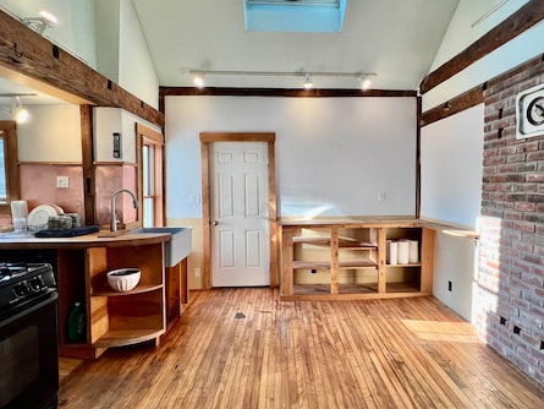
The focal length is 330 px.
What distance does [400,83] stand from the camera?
13.9 feet

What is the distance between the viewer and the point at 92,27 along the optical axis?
303 centimetres

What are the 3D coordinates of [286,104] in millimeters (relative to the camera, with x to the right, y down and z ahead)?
(204, -1306, 4354)

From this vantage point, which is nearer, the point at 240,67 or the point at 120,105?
the point at 120,105

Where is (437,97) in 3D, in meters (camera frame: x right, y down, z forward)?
(1.99, -1.29, 3.89)

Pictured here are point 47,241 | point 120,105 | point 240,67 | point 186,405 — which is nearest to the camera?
point 186,405

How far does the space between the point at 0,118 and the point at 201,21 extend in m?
2.27

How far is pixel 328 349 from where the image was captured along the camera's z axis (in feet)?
8.99

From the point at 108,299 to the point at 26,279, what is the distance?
1.36 m

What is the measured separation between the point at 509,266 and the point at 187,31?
384cm

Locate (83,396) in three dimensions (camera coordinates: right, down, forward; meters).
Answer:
(-1.21, 1.24, 2.26)

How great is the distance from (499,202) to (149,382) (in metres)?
2.98

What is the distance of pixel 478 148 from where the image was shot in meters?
3.02

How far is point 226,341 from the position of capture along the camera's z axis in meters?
2.96

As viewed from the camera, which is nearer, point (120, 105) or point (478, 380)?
point (478, 380)

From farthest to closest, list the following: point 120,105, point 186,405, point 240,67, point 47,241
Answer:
point 240,67 → point 120,105 → point 47,241 → point 186,405

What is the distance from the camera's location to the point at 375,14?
3468mm

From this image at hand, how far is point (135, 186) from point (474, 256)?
11.4ft

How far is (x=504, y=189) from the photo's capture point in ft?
8.33

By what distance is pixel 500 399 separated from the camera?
2.02 m

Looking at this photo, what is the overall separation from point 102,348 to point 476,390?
9.09 ft

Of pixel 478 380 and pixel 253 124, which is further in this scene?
pixel 253 124

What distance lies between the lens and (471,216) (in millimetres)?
3131
